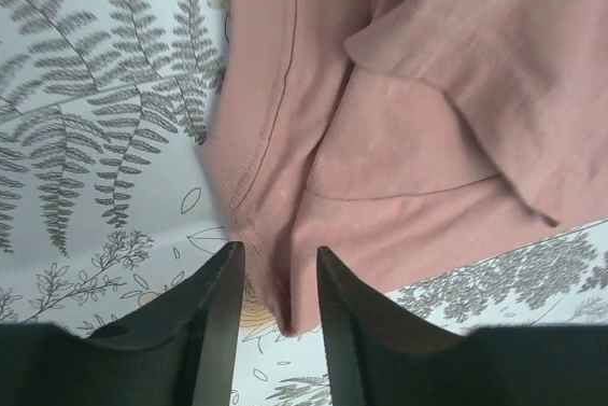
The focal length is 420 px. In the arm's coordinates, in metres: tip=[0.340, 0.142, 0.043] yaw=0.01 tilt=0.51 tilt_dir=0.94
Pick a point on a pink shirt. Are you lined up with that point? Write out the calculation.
Pink shirt: pixel (376, 101)
Spot straight below the gripper: (259, 221)
Offset right in the picture ~ 0.045 m
Offset up in the picture ~ 0.046 m
Picture right, in the arm's axes = (cos(yaw), sin(yaw)) = (cos(0.01), sin(0.01)) = (1.000, 0.010)
Picture up, in the arm's axes = (-sin(yaw), cos(yaw)) = (-0.010, 1.000)
Move = offset right * picture right + offset up * picture up = 0.045 * (1.000, 0.010) + 0.046 * (-0.010, 1.000) = (0.045, 0.046) m
Target = tip + move = (0.340, 0.142) + (0.045, 0.046) = (0.385, 0.188) m
Distance to move = sqrt(0.045**2 + 0.046**2) = 0.064 m
Lined up (within 0.02 m)? 0.064 >= 0.02, so no
